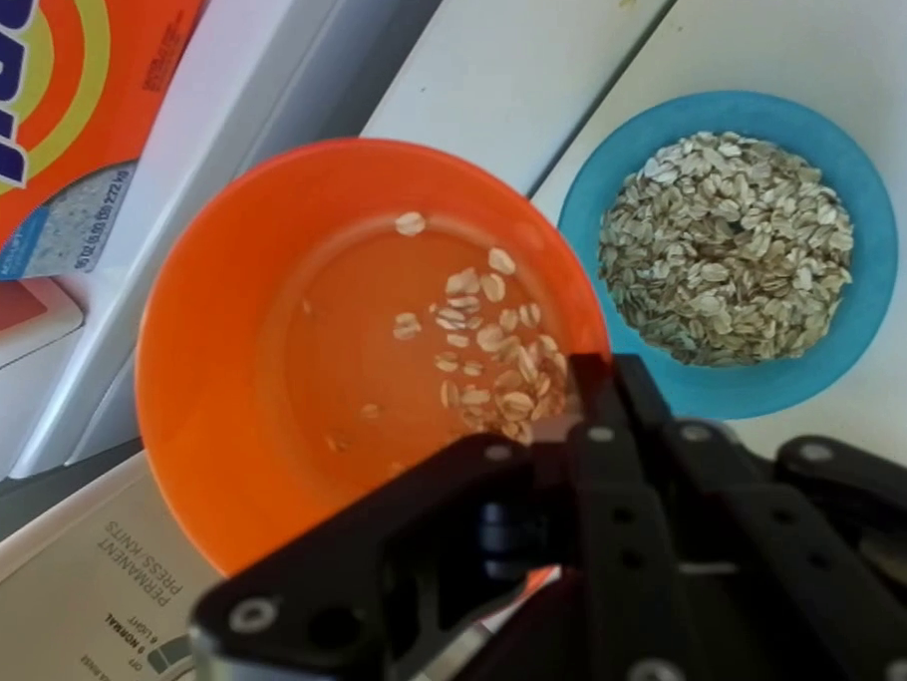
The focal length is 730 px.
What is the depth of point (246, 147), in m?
0.404
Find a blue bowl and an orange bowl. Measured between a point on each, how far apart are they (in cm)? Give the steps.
Blue bowl: pixel (867, 291), depth ≈ 26.6 cm
Orange bowl: pixel (223, 352), depth ≈ 19.7 cm
Difference across the image ≈ 21.2 cm
Depth difference = 26.6 - 19.7 = 6.9 cm
Straight-line distance = sqrt(difference across the image^2 + depth difference^2) = sqrt(21.2^2 + 6.9^2) = 22.3 cm
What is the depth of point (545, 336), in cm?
19.0
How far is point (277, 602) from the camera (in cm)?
8.7
